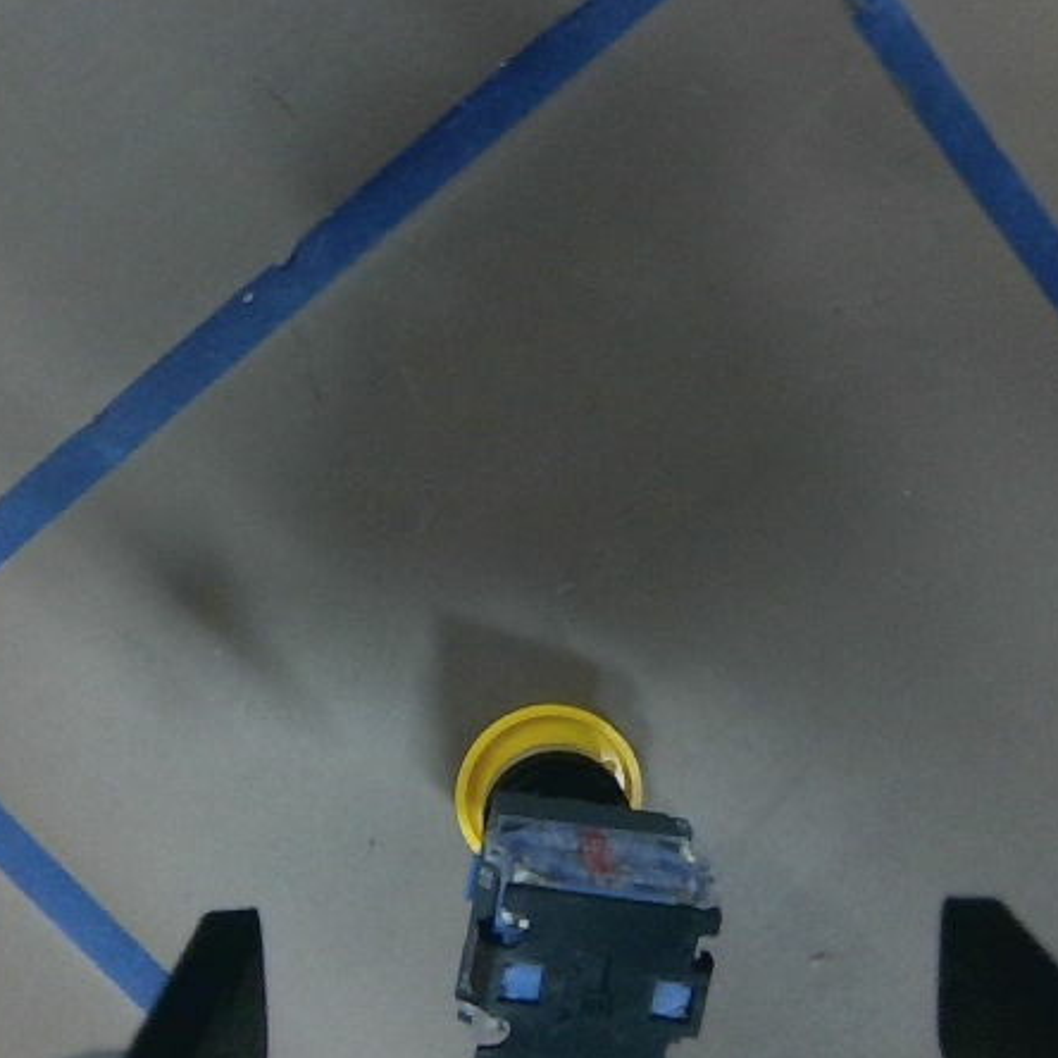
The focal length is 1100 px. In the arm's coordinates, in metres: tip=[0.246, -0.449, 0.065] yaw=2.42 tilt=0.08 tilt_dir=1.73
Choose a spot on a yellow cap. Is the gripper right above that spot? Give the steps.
Yellow cap: pixel (534, 730)
Where the gripper would land: (592, 928)
Error right in the picture ≈ -0.003 m
Error up in the picture ≈ 0.008 m
Picture right, in the arm's axes = (cos(yaw), sin(yaw)) = (cos(2.42), sin(2.42)) = (-0.751, 0.661)
Picture up, in the arm's axes = (-sin(yaw), cos(yaw)) = (-0.661, -0.751)
Move = error right × picture right + error up × picture up = -0.003 × (-0.751, 0.661) + 0.008 × (-0.661, -0.751) = (-0.003, -0.008) m
New position = tip + move = (0.246, -0.449) + (-0.003, -0.008) = (0.243, -0.457) m
Length of the move = √((-0.003)² + (-0.008)²) = 0.009 m
Lined up (within 0.02 m)? 0.009 < 0.02, so yes
